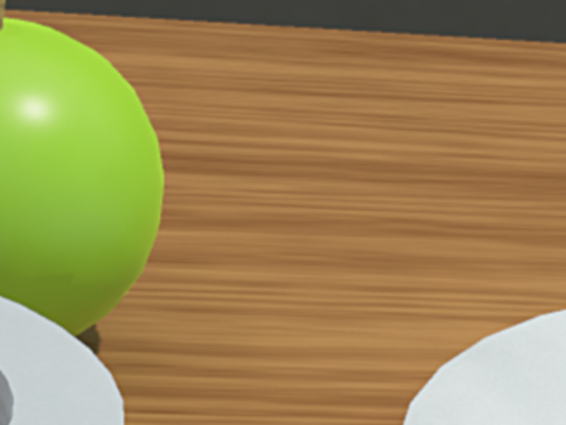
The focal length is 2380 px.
Q1. Pixel [537, 180] further away than pixel [49, 68]?
A) Yes
B) No
A1. A)

Q2. From where this photo was taken, how far away is pixel [321, 117]?
A) 140.9 cm
B) 65.4 cm
C) 30.4 cm
D) 14.1 cm
A2. B)

Q3. Now find how far pixel [561, 222] is from pixel [49, 68].
A) 18.3 cm
B) 32.7 cm
C) 5.7 cm
D) 10.2 cm
A3. A)

Q4. Give me the range from the camera to pixel [180, 281].
A) 53.1 cm
B) 184.9 cm
C) 344.8 cm
D) 99.1 cm
A4. A)

Q5. What's the z-distance of pixel [561, 222] from the camera?
A) 97.4 cm
B) 59.7 cm
A5. B)

